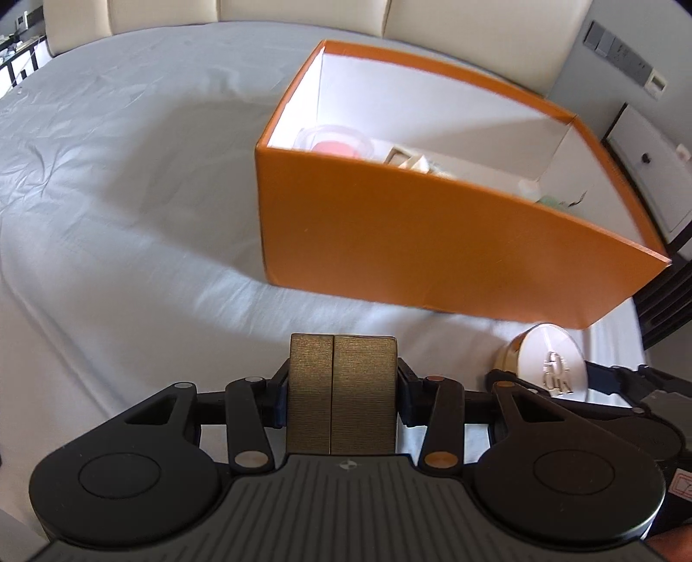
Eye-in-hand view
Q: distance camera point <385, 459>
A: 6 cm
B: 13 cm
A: A
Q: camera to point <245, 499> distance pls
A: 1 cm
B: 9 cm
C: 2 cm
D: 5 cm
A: D
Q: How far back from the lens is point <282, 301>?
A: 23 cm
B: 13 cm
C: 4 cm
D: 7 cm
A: A
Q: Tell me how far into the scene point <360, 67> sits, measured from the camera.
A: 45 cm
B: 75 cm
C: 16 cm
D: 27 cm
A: D
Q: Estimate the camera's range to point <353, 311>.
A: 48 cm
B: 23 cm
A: B
